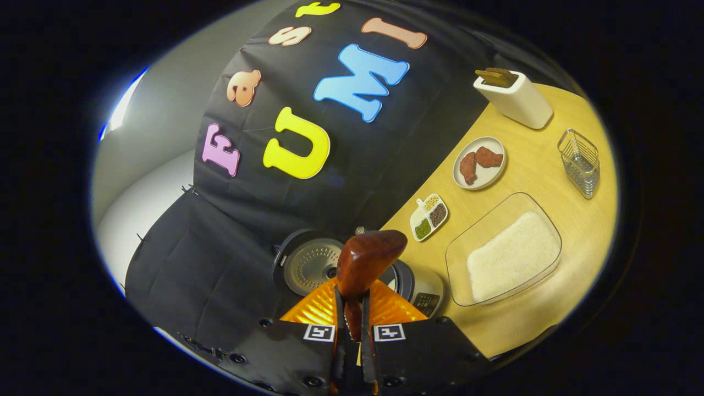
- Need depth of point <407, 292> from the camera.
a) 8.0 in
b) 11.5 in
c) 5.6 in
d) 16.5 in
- b)
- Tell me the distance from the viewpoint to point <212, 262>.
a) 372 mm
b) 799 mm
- b)
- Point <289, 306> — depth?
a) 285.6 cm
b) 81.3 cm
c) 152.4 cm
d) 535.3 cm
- b)
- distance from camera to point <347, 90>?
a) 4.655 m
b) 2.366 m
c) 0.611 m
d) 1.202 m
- c)
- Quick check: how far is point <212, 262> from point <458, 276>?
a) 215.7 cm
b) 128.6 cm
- b)
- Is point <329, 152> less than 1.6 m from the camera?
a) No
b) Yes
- b)
